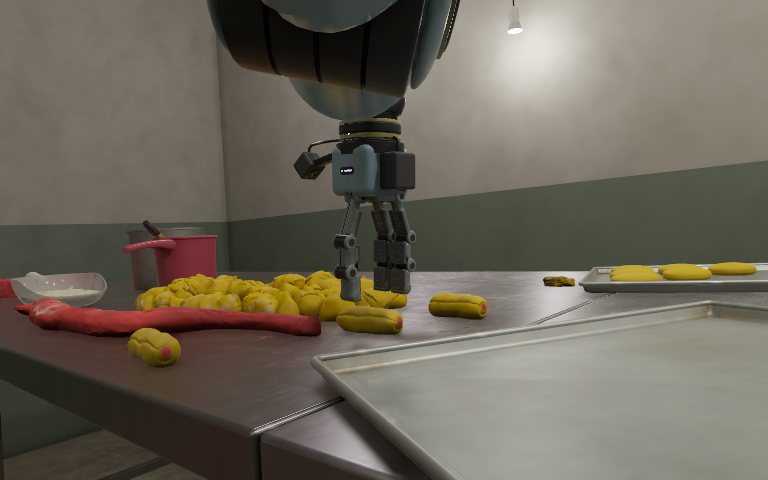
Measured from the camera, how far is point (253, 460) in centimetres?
26.9

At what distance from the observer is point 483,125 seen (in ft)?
6.98

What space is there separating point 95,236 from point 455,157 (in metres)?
1.96

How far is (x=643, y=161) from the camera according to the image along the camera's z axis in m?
1.74

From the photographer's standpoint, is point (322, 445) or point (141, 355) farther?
point (141, 355)

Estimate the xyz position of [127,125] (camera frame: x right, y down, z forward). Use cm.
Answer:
(-145.3, -64.9, 291.0)

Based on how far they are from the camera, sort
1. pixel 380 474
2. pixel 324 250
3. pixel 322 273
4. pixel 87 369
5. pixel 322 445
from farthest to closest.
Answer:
pixel 324 250
pixel 322 273
pixel 87 369
pixel 322 445
pixel 380 474

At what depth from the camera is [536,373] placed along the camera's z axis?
1.098ft

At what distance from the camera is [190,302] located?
26.63 inches

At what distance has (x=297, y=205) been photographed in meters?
2.91

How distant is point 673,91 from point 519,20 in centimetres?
64.9

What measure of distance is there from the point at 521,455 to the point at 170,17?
352.8 centimetres

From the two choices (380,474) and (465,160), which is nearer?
(380,474)

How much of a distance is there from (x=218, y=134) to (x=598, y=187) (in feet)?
8.00

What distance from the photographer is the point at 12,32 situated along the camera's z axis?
2508 mm

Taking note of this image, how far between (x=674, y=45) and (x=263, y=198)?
223.9 centimetres

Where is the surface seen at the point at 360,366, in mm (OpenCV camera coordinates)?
(-17, 91, 368)

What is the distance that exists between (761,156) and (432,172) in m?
1.19

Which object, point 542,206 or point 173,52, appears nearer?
point 542,206

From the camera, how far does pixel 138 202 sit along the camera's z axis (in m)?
2.94

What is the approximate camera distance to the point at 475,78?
214.2 cm

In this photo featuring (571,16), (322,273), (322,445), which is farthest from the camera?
(571,16)

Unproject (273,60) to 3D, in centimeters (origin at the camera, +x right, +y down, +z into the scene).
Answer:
(-4.3, -7.0, 20.0)
